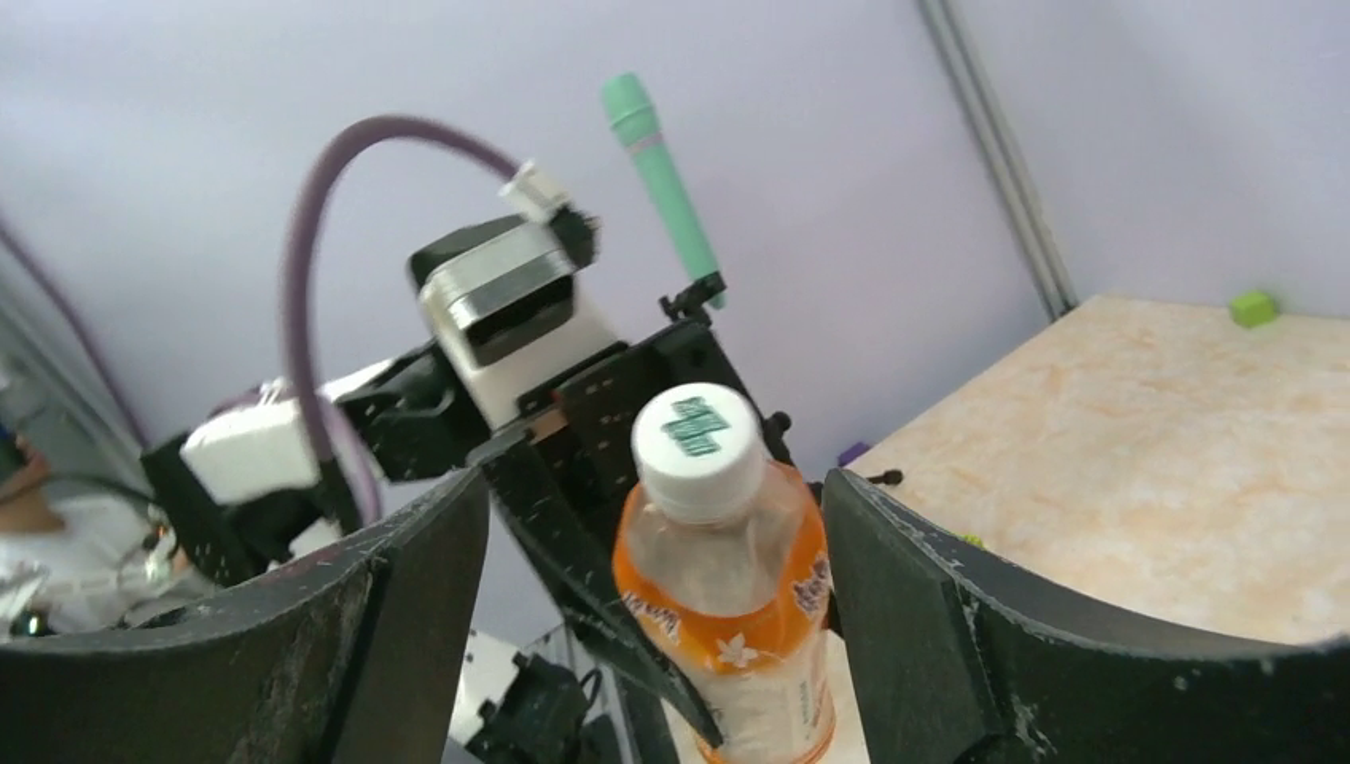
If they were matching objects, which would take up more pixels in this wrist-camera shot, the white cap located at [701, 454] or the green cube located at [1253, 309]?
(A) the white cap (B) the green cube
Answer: A
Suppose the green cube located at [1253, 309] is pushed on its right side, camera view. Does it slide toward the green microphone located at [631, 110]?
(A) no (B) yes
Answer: B
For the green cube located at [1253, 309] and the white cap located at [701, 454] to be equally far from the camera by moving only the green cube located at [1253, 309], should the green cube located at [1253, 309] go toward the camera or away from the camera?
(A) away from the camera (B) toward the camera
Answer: B
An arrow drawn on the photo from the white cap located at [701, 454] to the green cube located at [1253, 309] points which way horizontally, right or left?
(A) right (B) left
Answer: A
